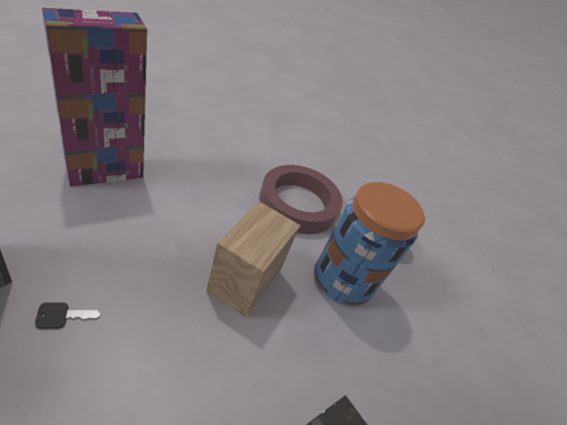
Input: For this image, is the block located at (251, 258) less than 20 centimeters away from the camera?
A. Yes B. No
Output: B
Input: For this image, is the box located at (98, 91) less than 60 centimeters away from the camera?
A. No B. Yes
Output: B
Input: For this image, is the key located at (59, 315) less than 22 centimeters away from the camera?
A. No B. Yes
Output: A
Input: For this image, is the jar located at (368, 243) less than 85 centimeters away from the camera?
A. No B. Yes
Output: B
Input: For this image, is the spot at (317, 141) less than 140 centimeters away from the camera?
A. Yes B. No
Output: A
Input: For this image, is the spot at (382, 172) less than 30 centimeters away from the camera?
A. Yes B. No
Output: B
Input: I want to know how far the key located at (59, 315) is from the box located at (98, 91).
A. 10.4 centimeters B. 4.9 centimeters C. 47.0 centimeters D. 22.1 centimeters
Output: D
